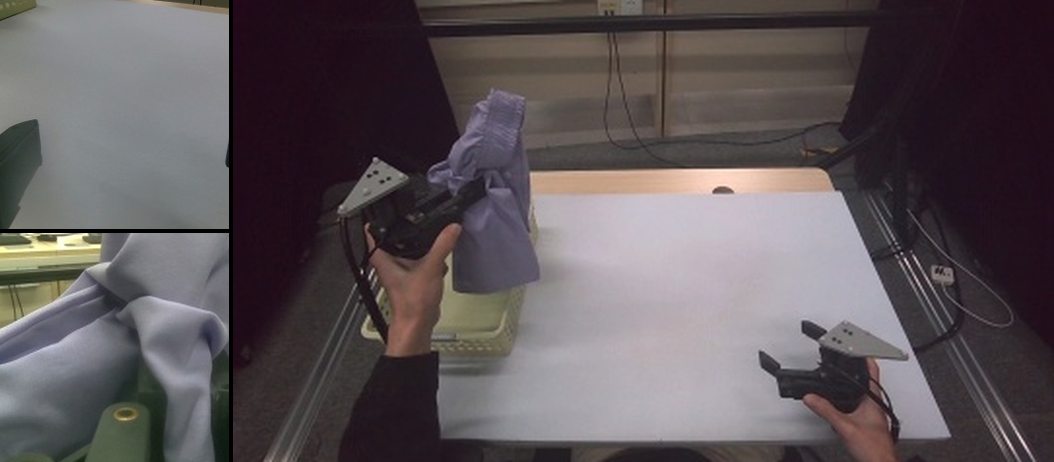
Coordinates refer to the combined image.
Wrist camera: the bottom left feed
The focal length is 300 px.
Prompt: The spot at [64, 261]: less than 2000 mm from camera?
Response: yes

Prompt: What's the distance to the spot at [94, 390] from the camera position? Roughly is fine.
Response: The scene depth at the spot at [94, 390] is 98 mm.

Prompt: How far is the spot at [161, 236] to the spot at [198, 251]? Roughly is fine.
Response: As the crow flies, the spot at [161, 236] to the spot at [198, 251] is 13 mm.

